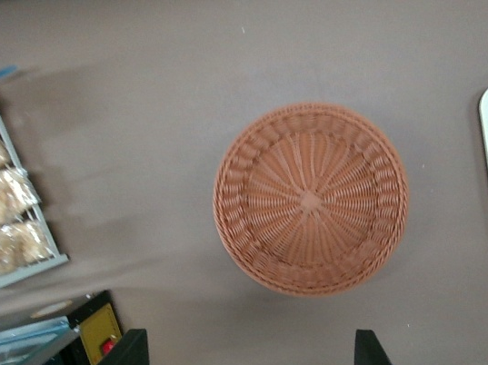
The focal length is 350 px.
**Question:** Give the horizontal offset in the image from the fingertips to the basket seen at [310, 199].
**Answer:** 6.2 cm to the right

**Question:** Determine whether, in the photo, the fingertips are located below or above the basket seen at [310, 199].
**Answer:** Below

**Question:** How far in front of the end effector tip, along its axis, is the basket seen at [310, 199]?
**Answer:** Approx. 41.5 cm

